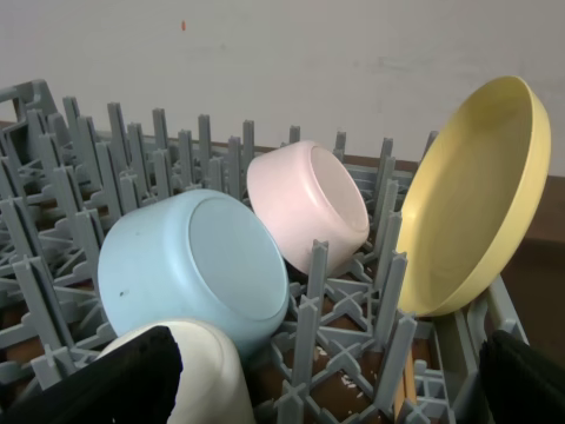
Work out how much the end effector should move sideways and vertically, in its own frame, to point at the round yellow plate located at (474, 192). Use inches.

It's 4.4 in to the right and 1.8 in down.

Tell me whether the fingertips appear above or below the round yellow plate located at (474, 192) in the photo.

The fingertips appear below the round yellow plate located at (474, 192) in the photo.

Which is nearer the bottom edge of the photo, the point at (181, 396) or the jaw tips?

The point at (181, 396) is nearer the bottom of the photo than the jaw tips.

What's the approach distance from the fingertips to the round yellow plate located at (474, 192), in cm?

About 20.3 cm.

